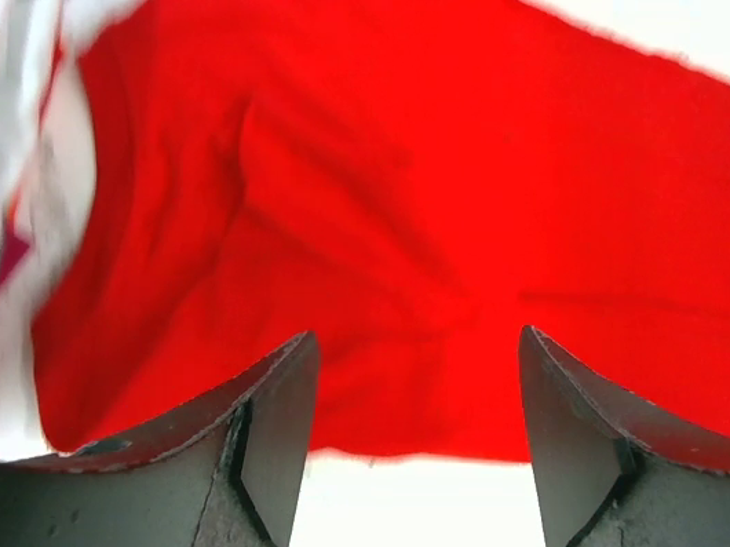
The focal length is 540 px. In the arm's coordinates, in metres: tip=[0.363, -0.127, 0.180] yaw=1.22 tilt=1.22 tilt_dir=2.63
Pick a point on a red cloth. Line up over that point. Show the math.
Red cloth: pixel (361, 148)
Where the gripper would land: (300, 395)
Error right in the image ~ 0.026 m
Error up in the image ~ 0.150 m
Image right, in the arm's axes = (cos(yaw), sin(yaw)) = (cos(1.22), sin(1.22)) = (0.344, 0.939)
Image up, in the arm's axes = (-sin(yaw), cos(yaw)) = (-0.939, 0.344)
Move = error right * image right + error up * image up = 0.026 * (0.344, 0.939) + 0.150 * (-0.939, 0.344) = (-0.132, 0.076) m
Goal = tip + move = (0.363, -0.127) + (-0.132, 0.076) = (0.231, -0.051) m
Distance to move = sqrt((-0.132)**2 + 0.076**2) = 0.152 m
Lined up to begin with (within 0.02 m)? 0.152 >= 0.02, so no
